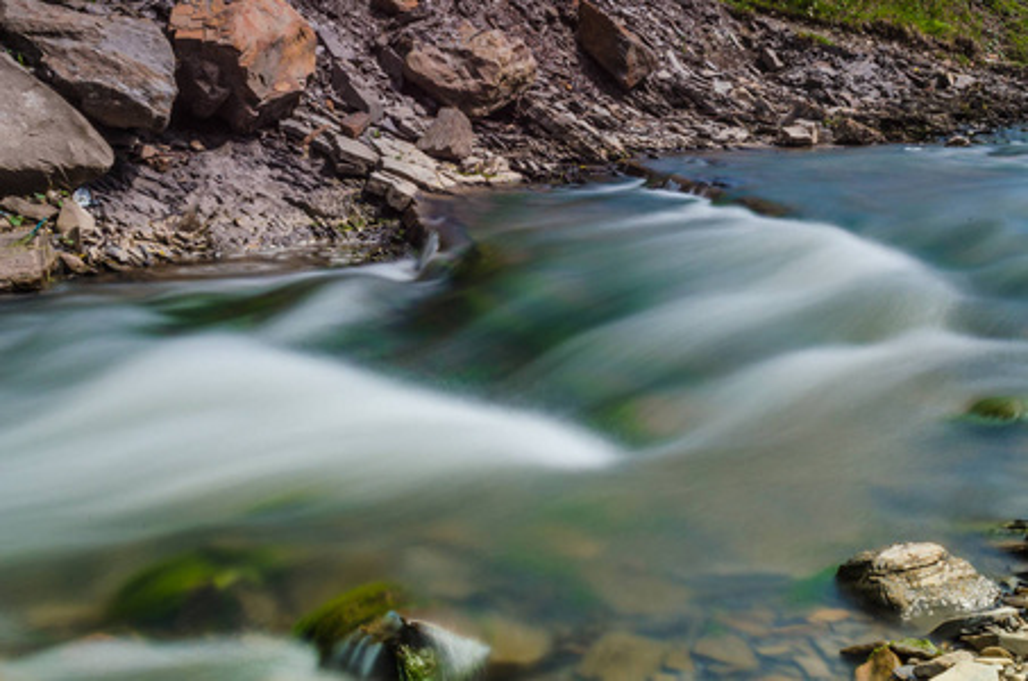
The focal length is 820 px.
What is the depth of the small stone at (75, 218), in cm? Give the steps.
Endpoints: (55, 222), (95, 222)
Real size ≈ 33.2 cm
Apparent size = 95 - 55 = 40 px
Distance = focal length × real size / apparent size = 820 × 33.2 / 40 = 680.6 cm
